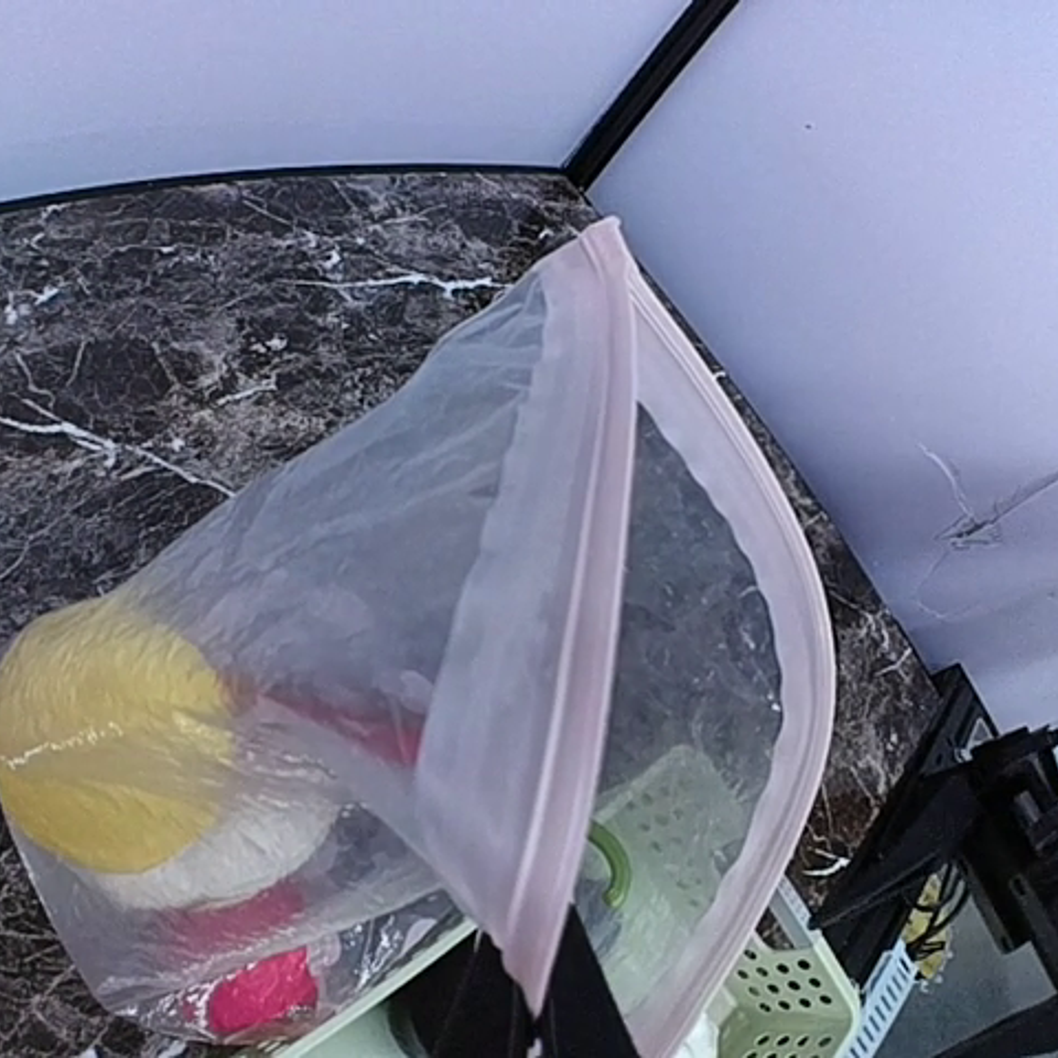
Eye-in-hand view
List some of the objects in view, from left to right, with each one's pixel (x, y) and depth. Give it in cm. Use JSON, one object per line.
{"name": "pink object", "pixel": [201, 929], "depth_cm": 22.7}
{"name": "pink object", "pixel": [276, 988], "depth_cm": 24.1}

